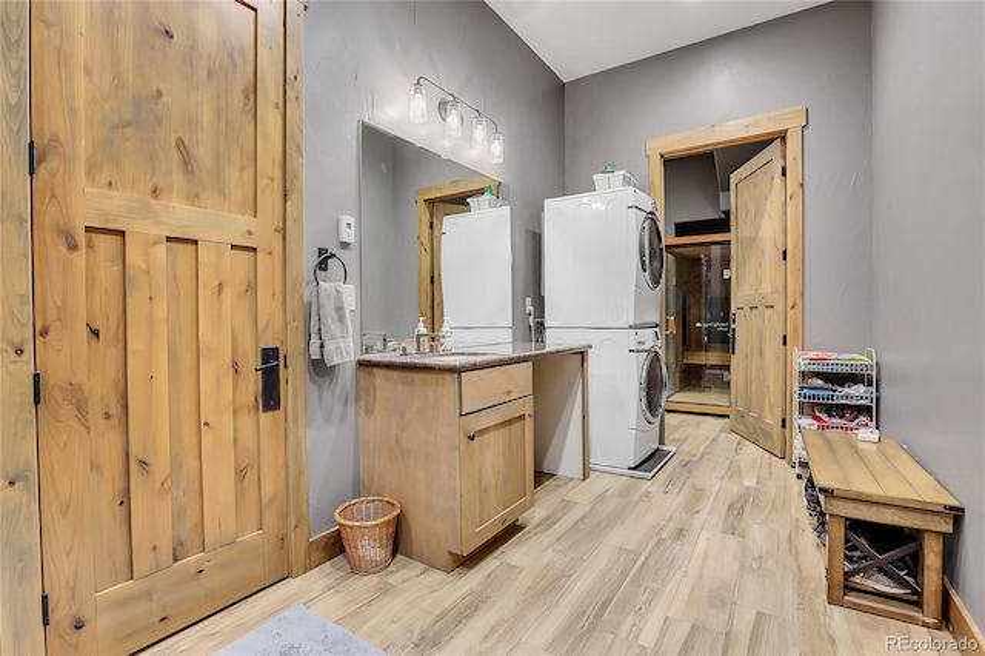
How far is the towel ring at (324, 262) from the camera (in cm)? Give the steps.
Edge pixels: (312, 270), (348, 270)
Real span ≈ 15.1 cm
Apparent span = 348 - 312 = 36 px
Focal length ≈ 470 px
Distance = focal length × real span / apparent span = 470 × 15.1 / 36 = 197.1 cm
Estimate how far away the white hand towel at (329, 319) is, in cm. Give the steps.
Edge pixels: (331, 281), (331, 366)
Real span ≈ 34.6 cm
Apparent span = 366 - 281 = 85 px
Distance = focal length × real span / apparent span = 470 × 34.6 / 85 = 191.3 cm
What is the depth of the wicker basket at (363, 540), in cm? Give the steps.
Edge pixels: (367, 496), (367, 575)
Real span ≈ 31.6 cm
Apparent span = 575 - 496 = 79 px
Distance = focal length × real span / apparent span = 470 × 31.6 / 79 = 188.0 cm
